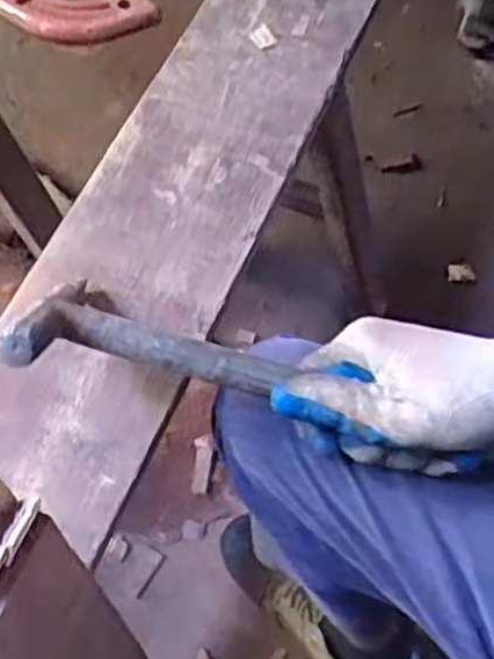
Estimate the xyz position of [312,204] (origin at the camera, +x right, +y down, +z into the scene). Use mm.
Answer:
(71, -140, 944)

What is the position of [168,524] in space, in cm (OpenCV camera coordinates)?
(-9.3, 23.3, 92.7)

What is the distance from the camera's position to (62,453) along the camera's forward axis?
47.2 centimetres

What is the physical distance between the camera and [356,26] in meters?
0.686

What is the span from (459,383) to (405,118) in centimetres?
93.9

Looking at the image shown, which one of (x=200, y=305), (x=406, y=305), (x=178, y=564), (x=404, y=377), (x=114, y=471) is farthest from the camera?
(x=406, y=305)

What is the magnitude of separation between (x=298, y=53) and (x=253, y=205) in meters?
0.161

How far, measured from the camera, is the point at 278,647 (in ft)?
2.885

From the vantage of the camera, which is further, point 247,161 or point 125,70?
point 125,70

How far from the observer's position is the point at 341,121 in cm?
77.2

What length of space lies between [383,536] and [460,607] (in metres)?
0.061

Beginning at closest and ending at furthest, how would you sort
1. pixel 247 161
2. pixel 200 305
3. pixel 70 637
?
pixel 70 637, pixel 200 305, pixel 247 161

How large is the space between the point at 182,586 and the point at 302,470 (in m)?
0.471

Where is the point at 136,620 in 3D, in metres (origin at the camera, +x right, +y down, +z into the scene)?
(-0.124, 0.328, 0.863)

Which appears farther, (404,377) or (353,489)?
(353,489)

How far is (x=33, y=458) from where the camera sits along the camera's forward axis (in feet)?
1.538

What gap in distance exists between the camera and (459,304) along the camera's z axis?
1.155 meters

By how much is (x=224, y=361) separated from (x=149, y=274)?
0.446ft

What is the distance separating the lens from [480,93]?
1.310 metres

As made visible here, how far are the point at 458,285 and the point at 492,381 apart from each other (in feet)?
2.447

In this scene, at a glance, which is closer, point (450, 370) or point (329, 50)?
point (450, 370)

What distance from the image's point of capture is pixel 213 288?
0.544 metres

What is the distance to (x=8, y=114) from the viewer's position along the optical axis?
1274 mm
